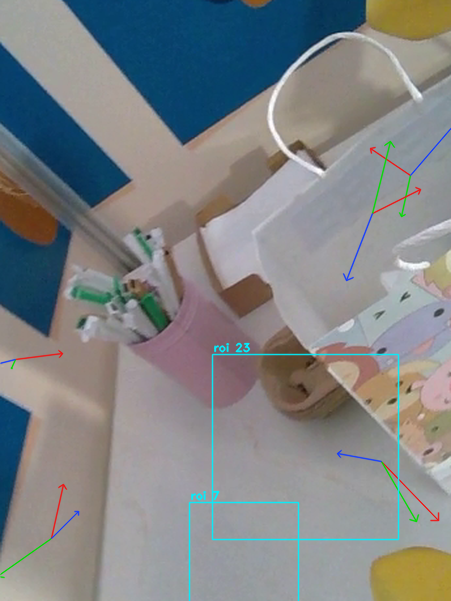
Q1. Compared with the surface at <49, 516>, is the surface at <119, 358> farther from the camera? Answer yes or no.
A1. Yes.

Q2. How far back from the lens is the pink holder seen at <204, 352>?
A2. It's 0.576 m away.

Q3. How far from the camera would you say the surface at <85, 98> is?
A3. 0.784 m, roughly.

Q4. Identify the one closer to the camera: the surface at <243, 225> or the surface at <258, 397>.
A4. The surface at <258, 397> is in front.

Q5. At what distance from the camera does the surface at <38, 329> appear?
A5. Roughly 0.728 m from the viewpoint.

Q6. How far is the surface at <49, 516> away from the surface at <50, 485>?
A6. I'd say 0.038 m.

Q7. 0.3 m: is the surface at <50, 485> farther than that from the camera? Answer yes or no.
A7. Yes.

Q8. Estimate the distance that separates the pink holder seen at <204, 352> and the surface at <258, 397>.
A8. approx 0.096 m

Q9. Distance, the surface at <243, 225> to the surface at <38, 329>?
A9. Somewhere around 0.342 m.

